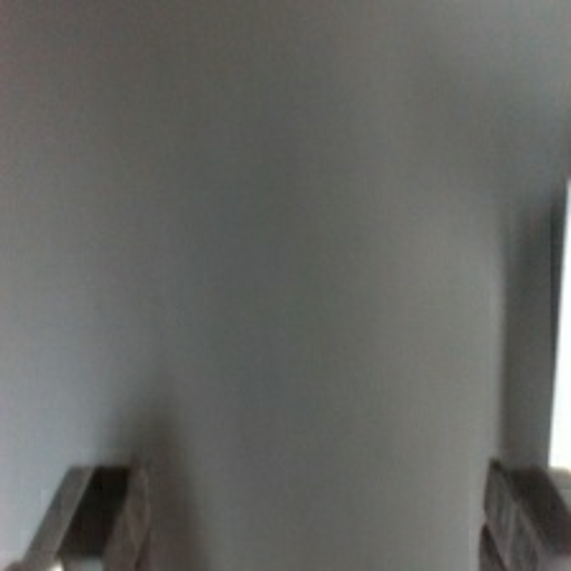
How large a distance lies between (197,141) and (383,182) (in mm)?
66

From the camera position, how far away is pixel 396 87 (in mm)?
141

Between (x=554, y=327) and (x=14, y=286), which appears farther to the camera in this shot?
(x=554, y=327)

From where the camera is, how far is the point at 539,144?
15.0cm

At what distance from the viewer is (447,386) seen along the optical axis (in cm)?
16.5

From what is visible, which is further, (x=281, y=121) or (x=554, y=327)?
(x=554, y=327)

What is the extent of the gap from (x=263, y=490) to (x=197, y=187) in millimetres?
74

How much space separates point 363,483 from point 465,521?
0.049 meters

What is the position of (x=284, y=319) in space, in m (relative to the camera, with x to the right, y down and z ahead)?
(-0.002, 0.008, 0.151)

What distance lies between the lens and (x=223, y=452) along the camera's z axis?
15.9 cm

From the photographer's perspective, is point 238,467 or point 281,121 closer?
point 281,121

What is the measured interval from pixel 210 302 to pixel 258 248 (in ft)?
0.069

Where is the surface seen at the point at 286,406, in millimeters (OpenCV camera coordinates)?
(-1, 28, 158)

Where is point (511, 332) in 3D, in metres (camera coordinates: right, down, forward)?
(0.089, 0.012, 0.163)

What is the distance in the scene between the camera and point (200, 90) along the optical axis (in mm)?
133

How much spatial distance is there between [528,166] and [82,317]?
6.51 inches

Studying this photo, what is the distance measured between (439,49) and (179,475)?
5.14 inches

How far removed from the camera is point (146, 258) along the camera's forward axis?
14.1cm

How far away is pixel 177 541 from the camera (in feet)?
0.535

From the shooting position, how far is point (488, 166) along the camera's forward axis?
0.149 metres

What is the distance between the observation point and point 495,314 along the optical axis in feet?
0.528
